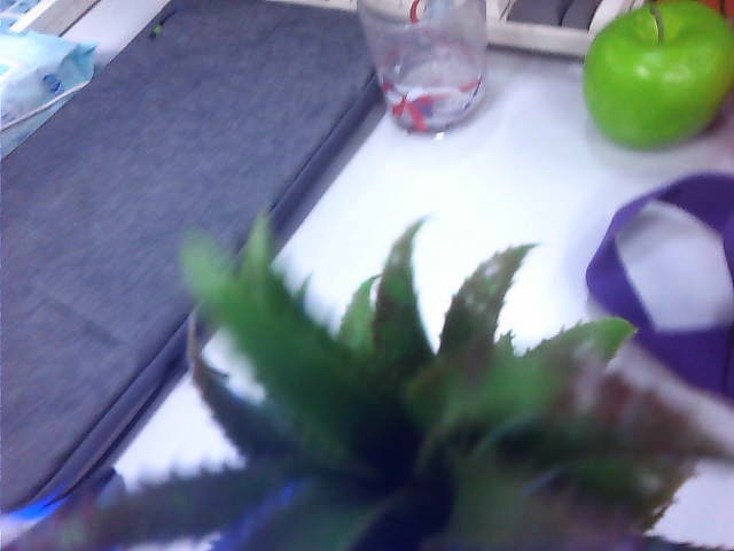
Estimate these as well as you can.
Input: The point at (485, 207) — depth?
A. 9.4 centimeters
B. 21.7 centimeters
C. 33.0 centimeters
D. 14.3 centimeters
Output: C.
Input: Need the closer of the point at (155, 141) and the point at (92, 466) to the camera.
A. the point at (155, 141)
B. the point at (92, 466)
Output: B.
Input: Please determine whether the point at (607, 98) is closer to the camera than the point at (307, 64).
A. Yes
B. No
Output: A.
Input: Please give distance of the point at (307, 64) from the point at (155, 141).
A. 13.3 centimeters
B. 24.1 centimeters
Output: A.
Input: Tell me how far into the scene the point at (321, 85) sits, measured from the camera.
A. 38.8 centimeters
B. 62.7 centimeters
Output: A.
